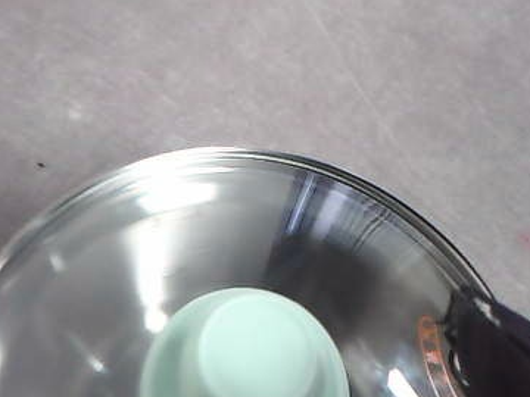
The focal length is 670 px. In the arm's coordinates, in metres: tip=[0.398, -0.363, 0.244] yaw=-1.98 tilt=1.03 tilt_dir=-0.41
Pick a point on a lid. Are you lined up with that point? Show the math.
Lid: pixel (133, 384)
Spot straight below the gripper: (227, 356)
Error right in the image ≈ -0.024 m
Error up in the image ≈ 0.006 m (as if seen from straight overhead; perspective puts the point's pixel below the landing spot)
Image right, in the arm's axes = (cos(yaw), sin(yaw)) = (cos(-1.98), sin(-1.98)) = (-0.398, -0.917)
Image up, in the arm's axes = (-sin(yaw), cos(yaw)) = (0.917, -0.398)
Move = error right × image right + error up × image up = -0.024 × (-0.398, -0.917) + 0.006 × (0.917, -0.398) = (0.015, 0.020) m
New position = tip + move = (0.398, -0.363) + (0.015, 0.020) = (0.413, -0.343) m
Distance to move = √(0.015² + 0.020²) = 0.025 m
Lined up (within 0.02 m)? 0.025 ≥ 0.02, so no
